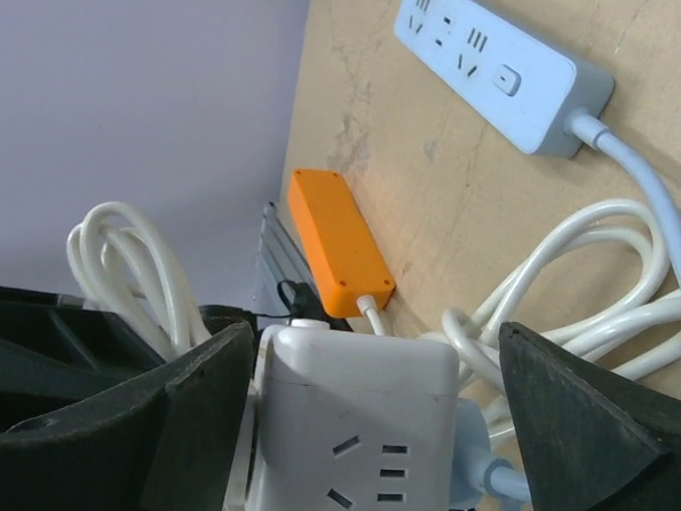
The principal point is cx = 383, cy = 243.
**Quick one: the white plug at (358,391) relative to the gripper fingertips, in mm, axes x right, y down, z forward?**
[-5, 14, -13]

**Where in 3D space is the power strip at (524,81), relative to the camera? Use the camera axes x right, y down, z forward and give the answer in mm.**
[64, -73, 224]

